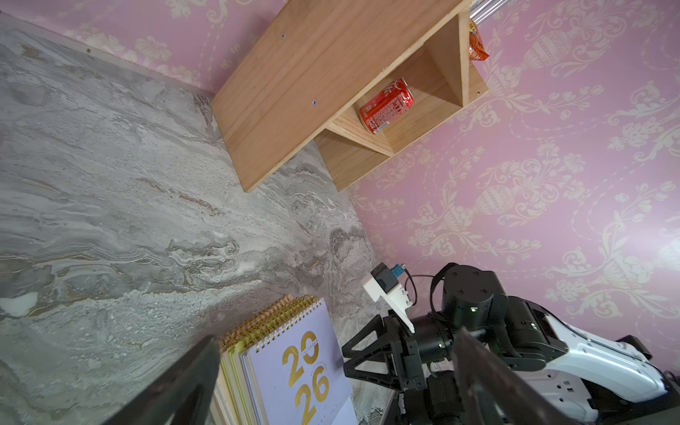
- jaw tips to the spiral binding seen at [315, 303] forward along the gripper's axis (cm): 19.4
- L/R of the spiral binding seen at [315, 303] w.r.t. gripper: left
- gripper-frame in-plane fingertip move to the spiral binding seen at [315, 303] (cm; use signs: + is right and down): (-3.3, 18.8)
